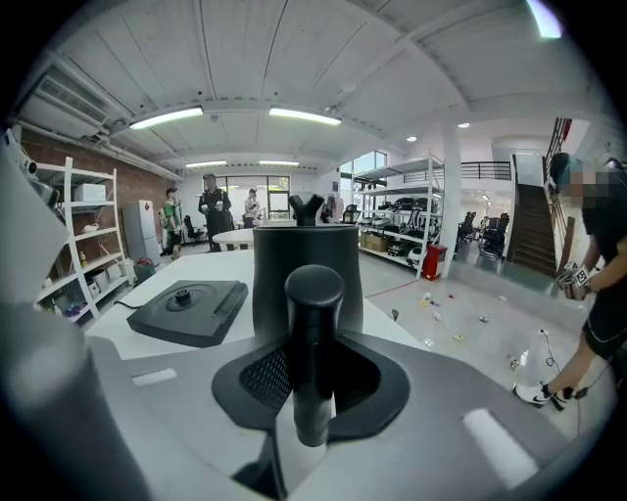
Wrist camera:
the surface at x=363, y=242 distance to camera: 10.1ft
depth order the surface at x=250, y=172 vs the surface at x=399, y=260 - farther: the surface at x=250, y=172
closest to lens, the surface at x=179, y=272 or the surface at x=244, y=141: the surface at x=179, y=272
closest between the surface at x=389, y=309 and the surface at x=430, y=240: the surface at x=389, y=309
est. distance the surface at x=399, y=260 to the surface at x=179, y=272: 8.7ft
